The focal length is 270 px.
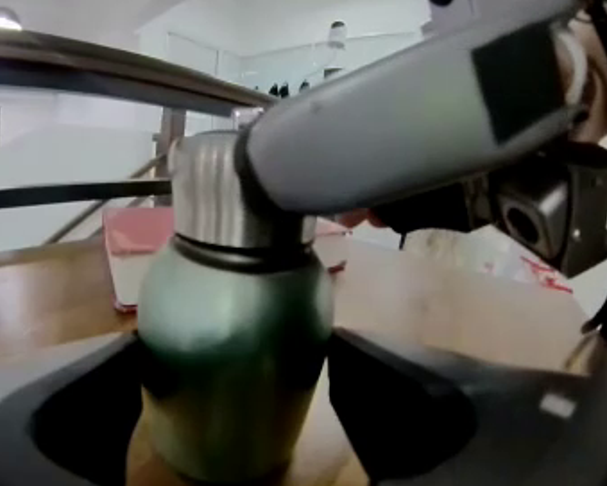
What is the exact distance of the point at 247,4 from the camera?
296.4 centimetres

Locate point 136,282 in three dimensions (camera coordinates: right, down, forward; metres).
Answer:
(-0.122, 0.033, 0.175)

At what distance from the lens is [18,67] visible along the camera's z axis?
6.74 inches

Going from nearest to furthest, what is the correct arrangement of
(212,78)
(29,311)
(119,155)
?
1. (29,311)
2. (212,78)
3. (119,155)

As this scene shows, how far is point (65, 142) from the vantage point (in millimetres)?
1216

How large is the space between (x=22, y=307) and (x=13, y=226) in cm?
181.5

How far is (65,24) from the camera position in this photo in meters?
2.232

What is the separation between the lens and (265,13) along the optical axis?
291.2cm

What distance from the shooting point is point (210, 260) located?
0.266 ft

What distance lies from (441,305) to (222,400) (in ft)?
0.880

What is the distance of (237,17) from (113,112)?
2.221 m

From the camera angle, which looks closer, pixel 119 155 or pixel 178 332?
pixel 178 332

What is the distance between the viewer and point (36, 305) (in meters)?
0.145

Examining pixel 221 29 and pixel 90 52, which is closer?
pixel 90 52

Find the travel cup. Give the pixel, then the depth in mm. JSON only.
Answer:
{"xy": [228, 343], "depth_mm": 81}

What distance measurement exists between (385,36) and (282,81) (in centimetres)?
138.6

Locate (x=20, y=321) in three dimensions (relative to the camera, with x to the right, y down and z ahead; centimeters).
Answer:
(-19.5, 6.7, 12.4)

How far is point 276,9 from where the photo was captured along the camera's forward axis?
2834 millimetres
